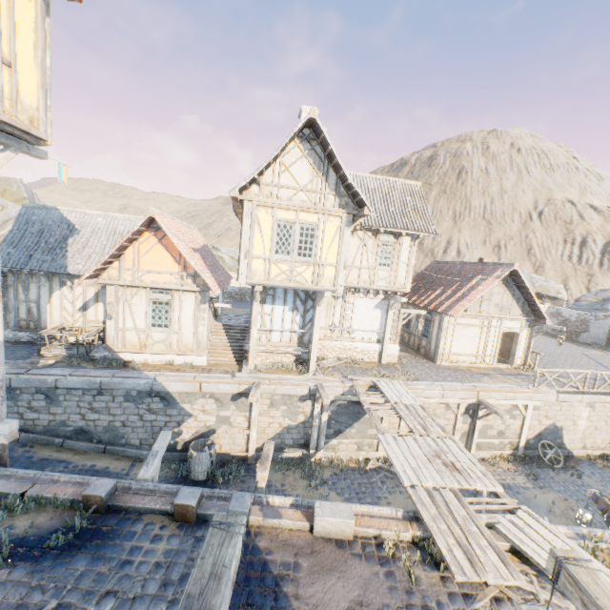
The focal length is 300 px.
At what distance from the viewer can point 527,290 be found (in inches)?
658

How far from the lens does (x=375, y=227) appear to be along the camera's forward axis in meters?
14.8

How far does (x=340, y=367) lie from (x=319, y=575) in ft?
34.2

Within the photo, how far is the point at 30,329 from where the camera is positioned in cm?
1445

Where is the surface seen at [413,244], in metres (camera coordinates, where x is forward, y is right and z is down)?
(15.59, 5.53, -3.09)

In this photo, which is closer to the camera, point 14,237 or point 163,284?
point 163,284

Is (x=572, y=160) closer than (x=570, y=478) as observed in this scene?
No

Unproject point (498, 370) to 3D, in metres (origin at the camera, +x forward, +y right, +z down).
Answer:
(17.53, 11.09, 3.75)

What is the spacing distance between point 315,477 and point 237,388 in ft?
14.9

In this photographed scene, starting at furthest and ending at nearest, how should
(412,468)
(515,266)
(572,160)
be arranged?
(572,160) → (515,266) → (412,468)

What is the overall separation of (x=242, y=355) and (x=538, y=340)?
1107 inches

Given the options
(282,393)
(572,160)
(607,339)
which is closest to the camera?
(282,393)

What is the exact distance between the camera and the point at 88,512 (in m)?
5.63

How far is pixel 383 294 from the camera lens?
53.9ft

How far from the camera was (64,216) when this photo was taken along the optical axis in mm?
15500

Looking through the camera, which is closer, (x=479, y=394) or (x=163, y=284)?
(x=163, y=284)

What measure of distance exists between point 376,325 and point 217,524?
49.4 ft

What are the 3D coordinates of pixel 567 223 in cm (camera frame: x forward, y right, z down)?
(5897, 5077, -1576)

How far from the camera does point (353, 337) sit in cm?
1653

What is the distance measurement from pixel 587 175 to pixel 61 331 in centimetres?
10510

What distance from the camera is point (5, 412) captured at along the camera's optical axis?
6516 mm

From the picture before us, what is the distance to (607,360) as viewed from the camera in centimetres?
2289

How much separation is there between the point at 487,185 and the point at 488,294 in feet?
227
